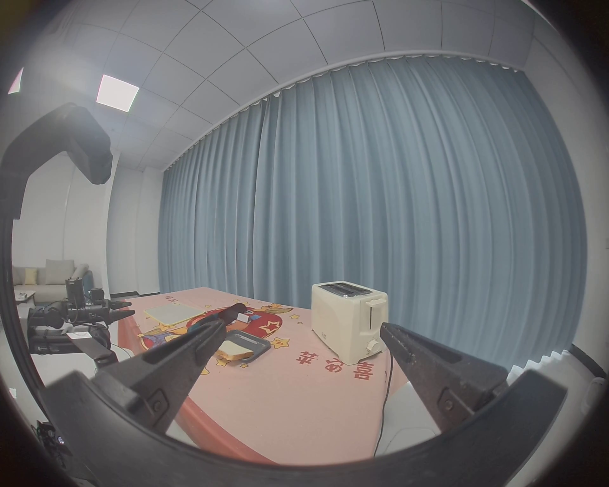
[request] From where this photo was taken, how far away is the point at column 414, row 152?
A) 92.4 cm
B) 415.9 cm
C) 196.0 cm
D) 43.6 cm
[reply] A)
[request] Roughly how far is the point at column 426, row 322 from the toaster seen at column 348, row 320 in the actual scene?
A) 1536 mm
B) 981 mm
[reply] B)
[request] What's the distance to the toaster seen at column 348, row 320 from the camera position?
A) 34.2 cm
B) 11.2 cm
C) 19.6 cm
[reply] A)
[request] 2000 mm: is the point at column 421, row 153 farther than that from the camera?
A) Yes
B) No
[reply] B)
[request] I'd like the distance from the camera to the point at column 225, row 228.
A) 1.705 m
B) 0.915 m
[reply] A)
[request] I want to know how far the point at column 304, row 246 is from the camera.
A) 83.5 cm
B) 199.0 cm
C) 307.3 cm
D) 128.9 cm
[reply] D)
